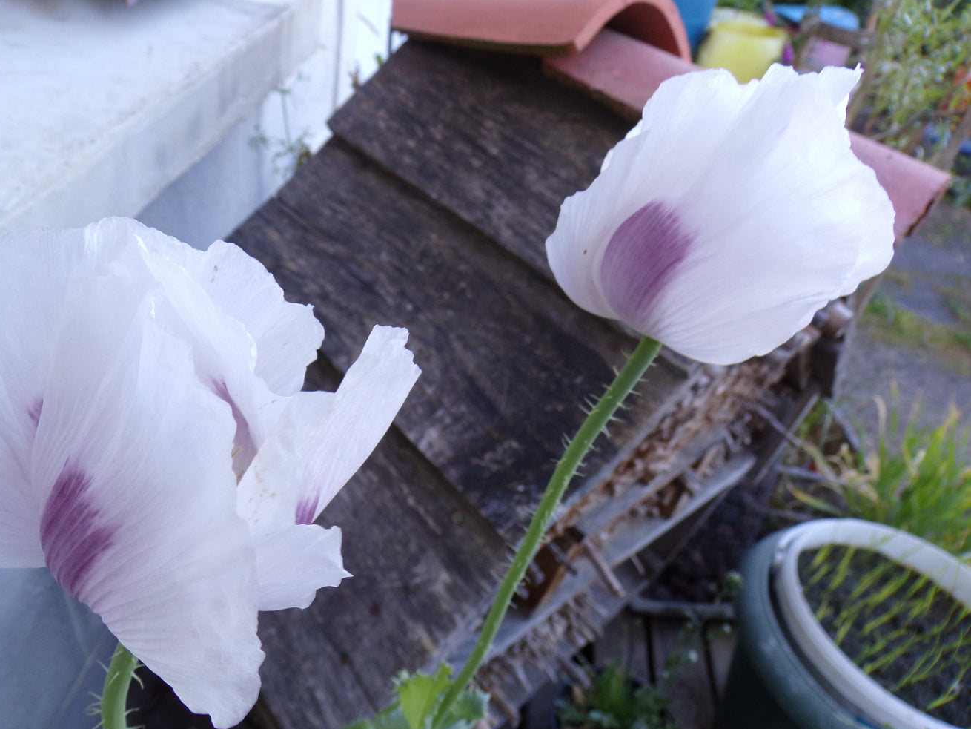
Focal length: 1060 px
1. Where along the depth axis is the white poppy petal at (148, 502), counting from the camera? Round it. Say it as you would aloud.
Seventeen centimetres
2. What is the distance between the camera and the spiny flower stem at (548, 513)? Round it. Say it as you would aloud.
Twenty-two centimetres
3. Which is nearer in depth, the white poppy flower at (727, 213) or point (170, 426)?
Point (170, 426)
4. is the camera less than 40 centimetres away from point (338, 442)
Yes
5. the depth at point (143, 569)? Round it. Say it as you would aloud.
Seventeen centimetres
